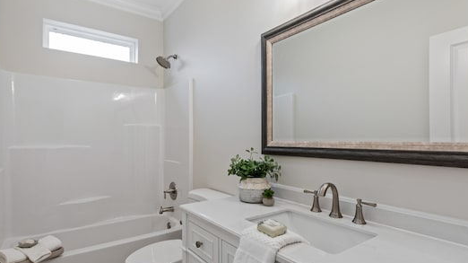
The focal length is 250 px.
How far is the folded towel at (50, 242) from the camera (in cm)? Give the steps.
Opposite edges: (40, 238), (60, 248)
Physical size ~ 17.2 cm
Size in the image = sqrt((60 - 40)**2 + (248 - 238)**2) = 22 px
Depth = focal length * physical size / size in the image = 250 * 17.2 / 22 = 195.5 cm
